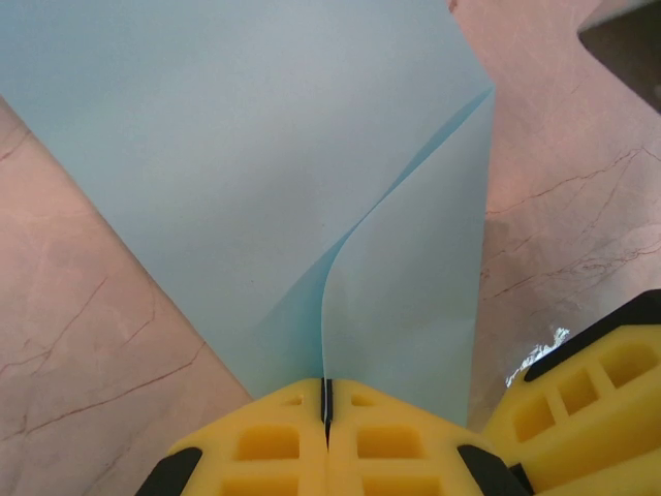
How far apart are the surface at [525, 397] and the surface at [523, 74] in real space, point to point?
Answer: approx 91 millimeters
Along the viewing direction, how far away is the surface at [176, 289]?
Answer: It's about 83 millimeters away.
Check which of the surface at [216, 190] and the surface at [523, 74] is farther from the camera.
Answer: The surface at [523, 74] is the farther one.
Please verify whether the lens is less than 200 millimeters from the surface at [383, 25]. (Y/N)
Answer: Y
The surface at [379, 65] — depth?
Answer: Approximately 100 millimeters.
